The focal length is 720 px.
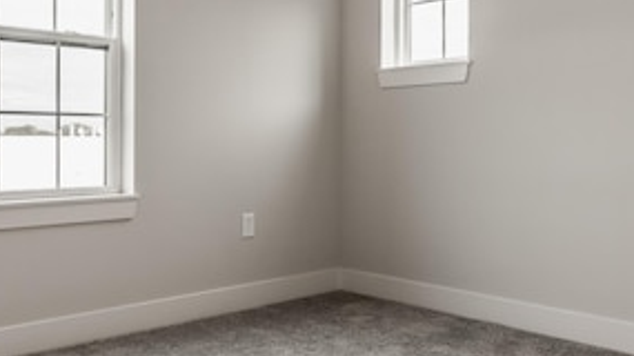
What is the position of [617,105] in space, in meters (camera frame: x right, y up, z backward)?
(1.29, 0.32, -3.14)

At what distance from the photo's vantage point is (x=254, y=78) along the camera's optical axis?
12.6 ft

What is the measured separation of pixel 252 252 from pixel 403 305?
87 centimetres

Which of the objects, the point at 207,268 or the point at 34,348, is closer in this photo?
the point at 34,348

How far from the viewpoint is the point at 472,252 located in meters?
3.69

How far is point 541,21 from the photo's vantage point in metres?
3.37

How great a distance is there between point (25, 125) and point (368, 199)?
1.97 m

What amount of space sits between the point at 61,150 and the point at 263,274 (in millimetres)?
1330

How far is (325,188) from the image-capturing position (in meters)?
4.27

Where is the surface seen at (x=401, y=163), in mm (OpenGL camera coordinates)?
(467, 85, -4015)

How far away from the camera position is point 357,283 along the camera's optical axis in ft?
14.0

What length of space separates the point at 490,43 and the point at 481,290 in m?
1.23

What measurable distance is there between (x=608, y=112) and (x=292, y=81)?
168 centimetres

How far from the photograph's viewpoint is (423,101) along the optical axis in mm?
3879

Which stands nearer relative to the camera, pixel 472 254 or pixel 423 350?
pixel 423 350

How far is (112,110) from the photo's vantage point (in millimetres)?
3352

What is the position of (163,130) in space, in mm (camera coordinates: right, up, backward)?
(-748, 235, -3450)

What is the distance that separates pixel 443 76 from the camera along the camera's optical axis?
3757mm

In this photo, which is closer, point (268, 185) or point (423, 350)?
point (423, 350)

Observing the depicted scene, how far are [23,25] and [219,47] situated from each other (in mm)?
990

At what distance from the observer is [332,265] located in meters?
4.35
